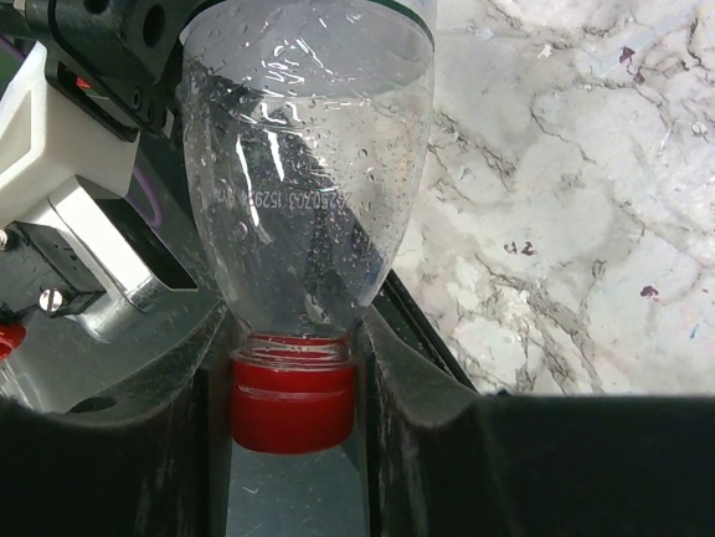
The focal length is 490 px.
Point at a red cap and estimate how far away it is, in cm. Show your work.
Location: (286, 412)
Endpoints: (291, 452), (294, 369)
Size in pixels = sqrt((294 - 291)^2 + (452 - 369)^2) = 83 px
Actual size ≈ 1.9 cm
Distance = focal length * actual size / size in pixels = 490 * 1.9 / 83 = 11.2 cm
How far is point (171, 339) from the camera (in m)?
0.503
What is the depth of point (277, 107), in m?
0.105
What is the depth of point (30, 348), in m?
0.612
